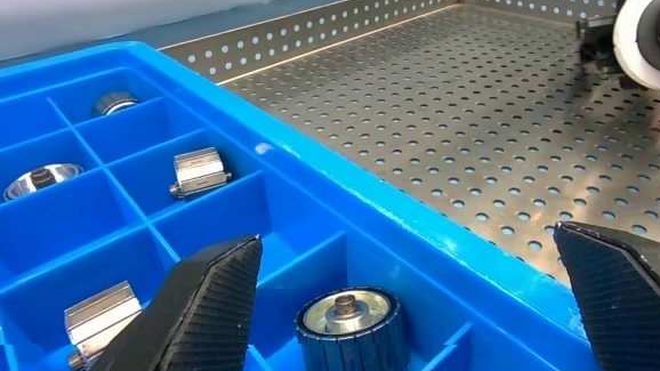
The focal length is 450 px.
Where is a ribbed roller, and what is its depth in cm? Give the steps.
Position in the image: (348, 341)
Endpoints: (303, 355), (406, 333)
Size in the image = √((406 − 303)² + (355 − 333)²) = 105 px
Physical size ≈ 3.5 cm
Distance from the camera = focal length × physical size ÷ size in the image = 450 × 3.5 ÷ 105 = 15.0 cm
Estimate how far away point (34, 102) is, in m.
0.266
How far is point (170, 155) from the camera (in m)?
0.227
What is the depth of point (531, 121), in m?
0.335
